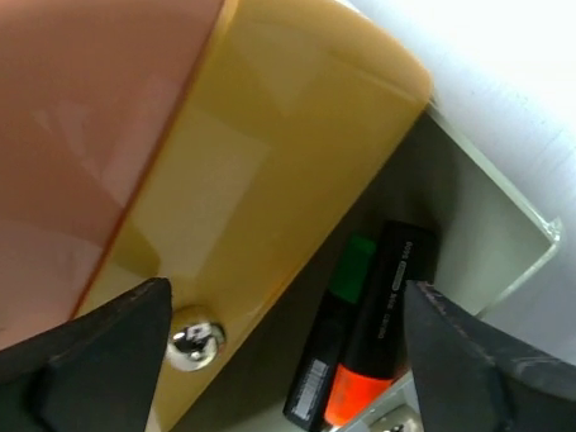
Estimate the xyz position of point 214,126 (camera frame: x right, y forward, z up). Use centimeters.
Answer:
(-1.7, 12.0, 2.1)

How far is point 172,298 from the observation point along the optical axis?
6.25 inches

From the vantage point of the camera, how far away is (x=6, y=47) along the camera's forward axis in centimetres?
8.9

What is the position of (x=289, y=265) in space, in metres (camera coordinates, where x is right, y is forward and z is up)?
(0.001, 0.179, -0.018)

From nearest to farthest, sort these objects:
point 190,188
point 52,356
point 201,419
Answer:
point 52,356, point 190,188, point 201,419

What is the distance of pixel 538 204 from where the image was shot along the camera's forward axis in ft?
0.727

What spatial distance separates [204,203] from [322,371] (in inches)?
5.41

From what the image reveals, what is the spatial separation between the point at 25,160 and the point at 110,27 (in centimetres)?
3.3

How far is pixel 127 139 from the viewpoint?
112mm

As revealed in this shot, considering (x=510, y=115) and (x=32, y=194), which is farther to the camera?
(x=510, y=115)

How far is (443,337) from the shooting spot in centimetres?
10.4

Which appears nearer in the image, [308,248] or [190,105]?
[190,105]

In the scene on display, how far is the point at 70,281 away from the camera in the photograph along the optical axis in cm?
13.4

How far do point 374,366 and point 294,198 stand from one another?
10.7 centimetres

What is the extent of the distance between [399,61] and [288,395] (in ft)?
0.609

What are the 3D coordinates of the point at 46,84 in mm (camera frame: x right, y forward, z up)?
(-46, 96, 25)

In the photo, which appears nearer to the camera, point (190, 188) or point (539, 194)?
point (190, 188)

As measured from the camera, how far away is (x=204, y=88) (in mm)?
112

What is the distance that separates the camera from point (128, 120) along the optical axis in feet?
0.357

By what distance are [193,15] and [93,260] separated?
0.227ft

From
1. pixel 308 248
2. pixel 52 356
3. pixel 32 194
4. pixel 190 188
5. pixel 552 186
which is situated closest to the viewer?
pixel 52 356

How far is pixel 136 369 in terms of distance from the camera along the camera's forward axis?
0.120 meters

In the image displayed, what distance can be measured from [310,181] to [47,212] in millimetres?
74
